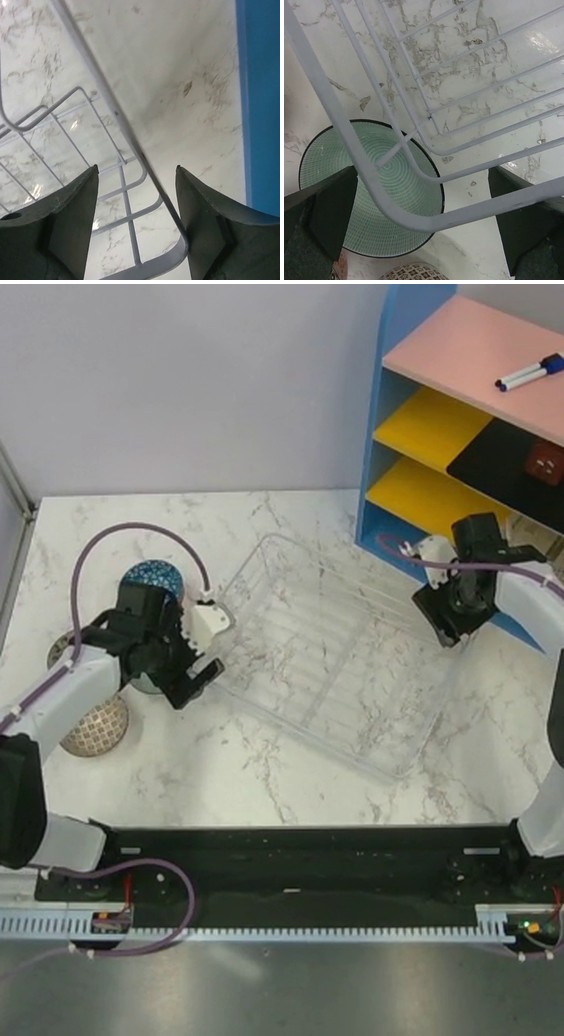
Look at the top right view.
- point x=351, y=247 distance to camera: 7.5 inches
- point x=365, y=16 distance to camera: 7.4 inches
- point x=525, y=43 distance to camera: 6.9 inches
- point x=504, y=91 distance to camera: 7.4 inches
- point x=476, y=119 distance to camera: 7.8 inches
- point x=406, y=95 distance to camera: 7.9 inches
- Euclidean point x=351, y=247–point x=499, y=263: 5.9 inches
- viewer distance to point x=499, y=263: 9.2 inches
